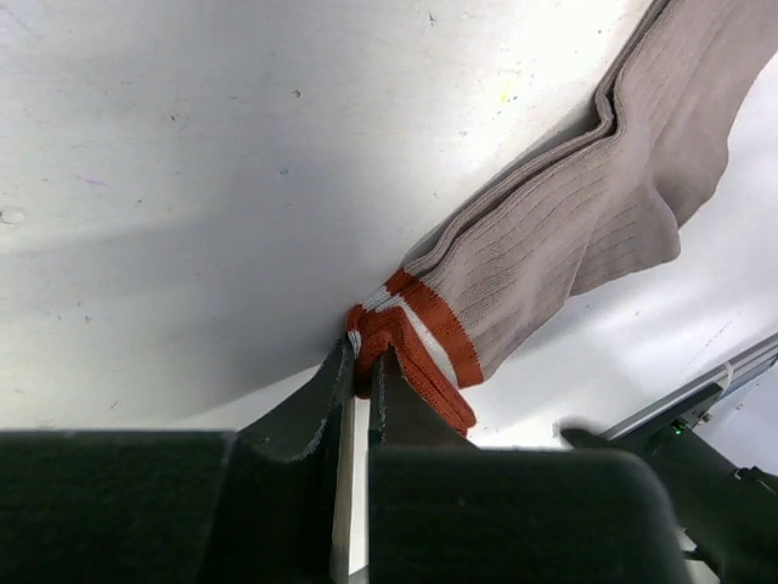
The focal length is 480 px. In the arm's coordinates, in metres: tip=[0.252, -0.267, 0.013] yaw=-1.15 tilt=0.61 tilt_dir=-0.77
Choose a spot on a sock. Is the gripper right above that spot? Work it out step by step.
Sock: pixel (592, 212)
Where the gripper would land: (357, 339)
Error right in the image ≈ 0.091 m
Error up in the image ≈ 0.025 m
Image right, in the arm's axes = (cos(yaw), sin(yaw)) = (cos(-1.15), sin(-1.15)) = (0.408, -0.913)
Image up, in the arm's axes = (-sin(yaw), cos(yaw)) = (0.913, 0.408)
Move = error right · image right + error up · image up = 0.091 · (0.408, -0.913) + 0.025 · (0.913, 0.408) = (0.060, -0.073) m
Target = tip + move = (0.252, -0.267) + (0.060, -0.073) = (0.312, -0.340) m
Distance to move = √(0.060² + (-0.073)²) = 0.094 m
Lined up (within 0.02 m)? 0.094 ≥ 0.02, so no
